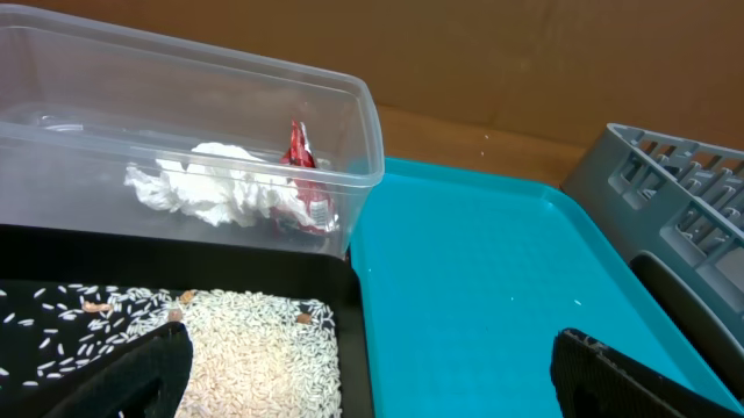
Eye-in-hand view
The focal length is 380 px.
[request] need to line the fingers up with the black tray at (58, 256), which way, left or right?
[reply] left
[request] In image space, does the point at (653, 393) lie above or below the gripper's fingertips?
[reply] below
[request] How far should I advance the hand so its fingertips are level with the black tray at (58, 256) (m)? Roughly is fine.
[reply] roughly 0.13 m
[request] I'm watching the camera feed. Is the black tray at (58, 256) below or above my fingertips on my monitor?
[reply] above
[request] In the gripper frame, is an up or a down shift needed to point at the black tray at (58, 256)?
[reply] down
